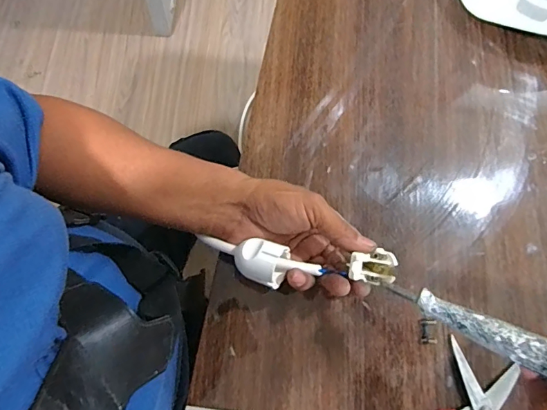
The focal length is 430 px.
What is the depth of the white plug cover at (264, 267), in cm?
36.1
